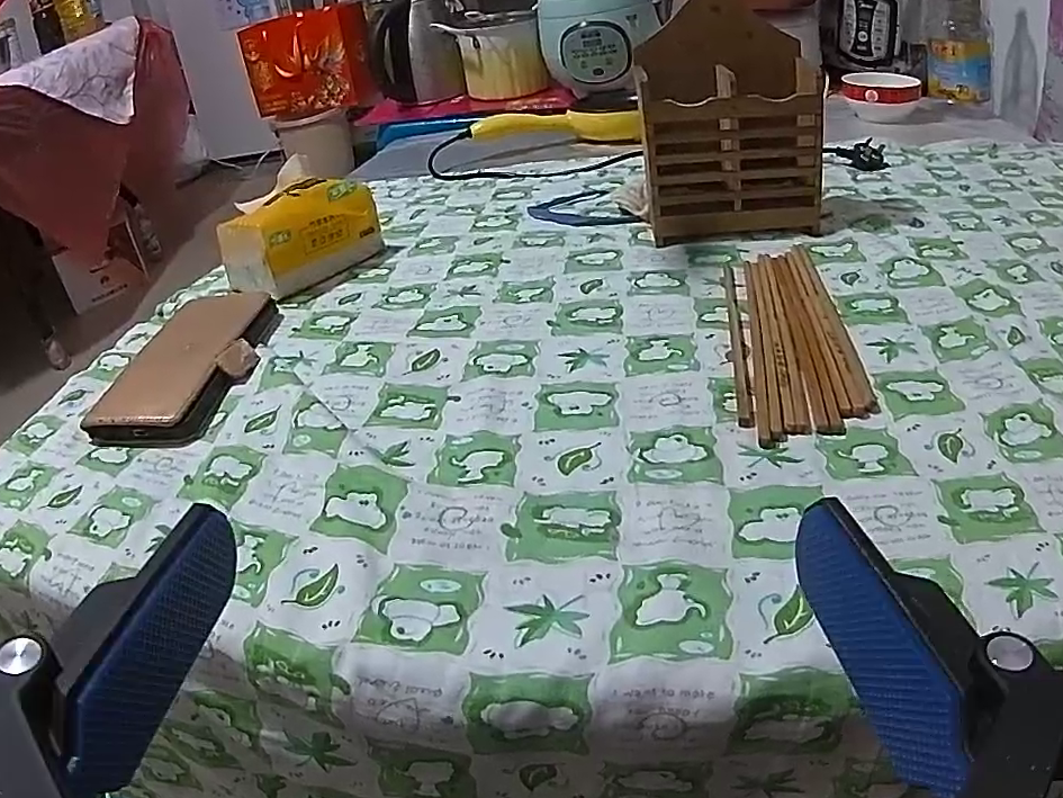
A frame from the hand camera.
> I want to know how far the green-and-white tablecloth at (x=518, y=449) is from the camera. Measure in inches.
13.3 inches
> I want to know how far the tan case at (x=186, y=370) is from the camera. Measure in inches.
16.2 inches
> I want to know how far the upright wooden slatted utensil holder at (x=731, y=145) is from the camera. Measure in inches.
20.2 inches
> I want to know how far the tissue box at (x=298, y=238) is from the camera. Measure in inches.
21.2 inches
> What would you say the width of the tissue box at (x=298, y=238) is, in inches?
3.4 inches
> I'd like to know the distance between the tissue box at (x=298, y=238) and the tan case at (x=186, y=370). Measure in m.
0.164 meters
